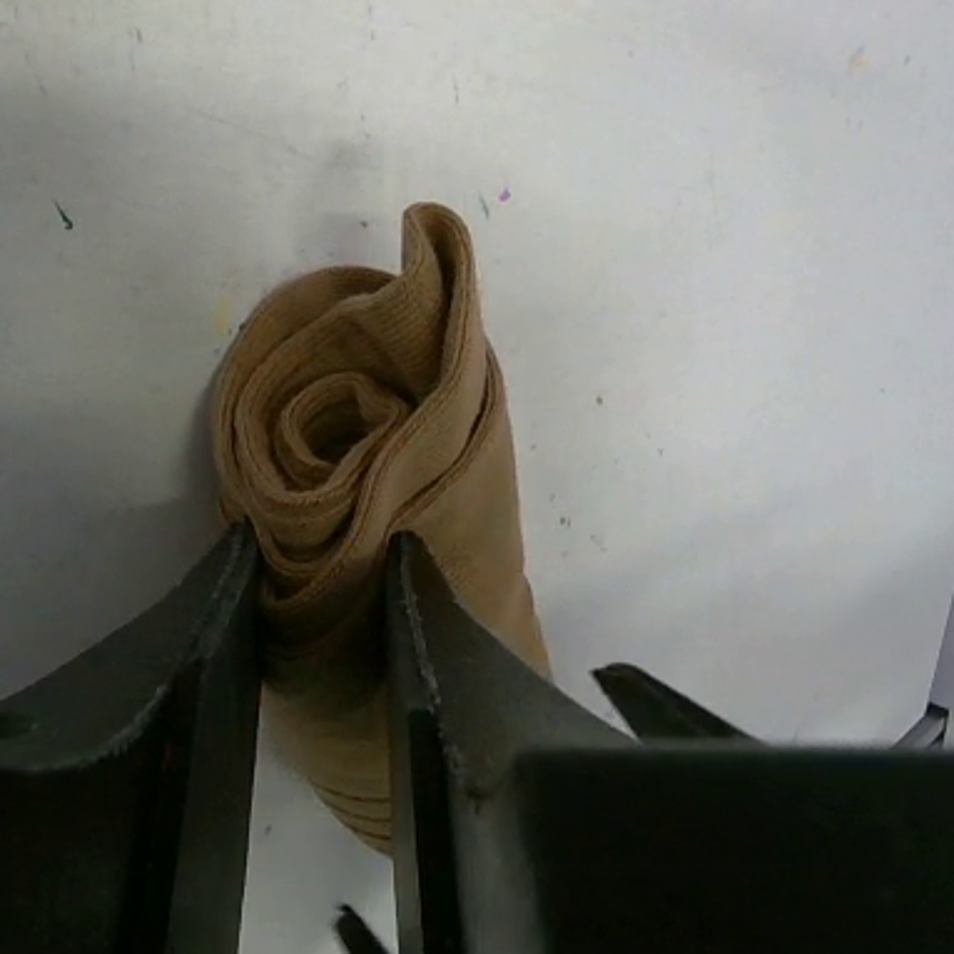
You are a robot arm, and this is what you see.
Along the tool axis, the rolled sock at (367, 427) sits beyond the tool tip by 0.016 m.
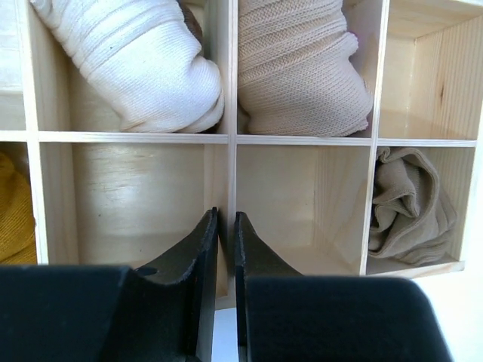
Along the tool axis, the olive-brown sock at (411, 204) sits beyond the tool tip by 0.011 m.
